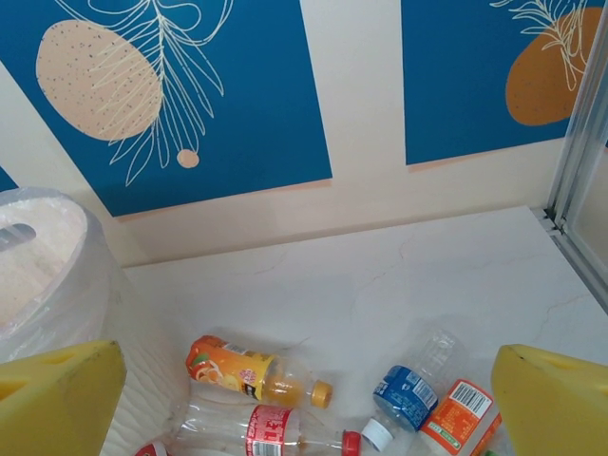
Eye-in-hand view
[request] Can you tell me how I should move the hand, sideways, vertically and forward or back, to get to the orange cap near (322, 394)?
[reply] 2.1 cm right, then 31.7 cm down, then 24.9 cm forward
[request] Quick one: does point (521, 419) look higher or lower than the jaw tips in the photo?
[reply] Lower
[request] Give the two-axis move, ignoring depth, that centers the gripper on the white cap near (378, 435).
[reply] 8.1 cm right, then 31.8 cm down
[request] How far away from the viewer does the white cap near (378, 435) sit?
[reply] About 41.1 cm
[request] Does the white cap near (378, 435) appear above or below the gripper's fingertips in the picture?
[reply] Below
